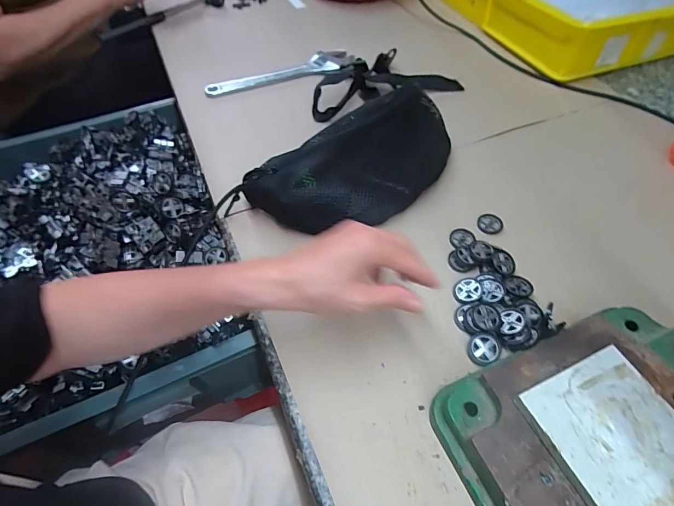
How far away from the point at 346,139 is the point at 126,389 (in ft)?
1.13

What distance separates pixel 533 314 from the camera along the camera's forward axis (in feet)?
1.19

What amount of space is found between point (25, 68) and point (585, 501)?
94.6cm

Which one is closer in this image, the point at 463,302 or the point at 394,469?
the point at 394,469

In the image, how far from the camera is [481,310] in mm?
361

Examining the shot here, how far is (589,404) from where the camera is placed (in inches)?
10.90

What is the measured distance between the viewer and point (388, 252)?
305mm

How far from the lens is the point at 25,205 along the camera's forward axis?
53.6cm

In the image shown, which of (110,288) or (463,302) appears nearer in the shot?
(110,288)

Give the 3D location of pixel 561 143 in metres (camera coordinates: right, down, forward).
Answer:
(0.313, -0.152, 0.549)

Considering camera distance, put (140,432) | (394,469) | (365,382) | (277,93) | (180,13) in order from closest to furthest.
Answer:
1. (394,469)
2. (365,382)
3. (140,432)
4. (277,93)
5. (180,13)

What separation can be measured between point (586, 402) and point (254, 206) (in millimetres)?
359

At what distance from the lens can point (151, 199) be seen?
0.45 meters

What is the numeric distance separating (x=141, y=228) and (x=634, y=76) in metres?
0.77

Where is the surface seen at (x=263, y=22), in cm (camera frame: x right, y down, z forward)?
(-14.9, -46.7, 79.8)

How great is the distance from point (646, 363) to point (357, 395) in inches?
8.98

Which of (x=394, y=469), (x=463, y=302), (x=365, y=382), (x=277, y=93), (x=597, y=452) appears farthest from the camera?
(x=277, y=93)

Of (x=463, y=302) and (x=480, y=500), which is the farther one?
(x=463, y=302)

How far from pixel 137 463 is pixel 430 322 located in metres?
0.35

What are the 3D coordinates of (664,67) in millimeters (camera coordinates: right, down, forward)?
(546, -310, 657)

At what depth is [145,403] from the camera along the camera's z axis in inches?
16.59

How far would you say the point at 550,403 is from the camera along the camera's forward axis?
278 millimetres

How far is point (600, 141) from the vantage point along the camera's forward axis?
21.84 inches
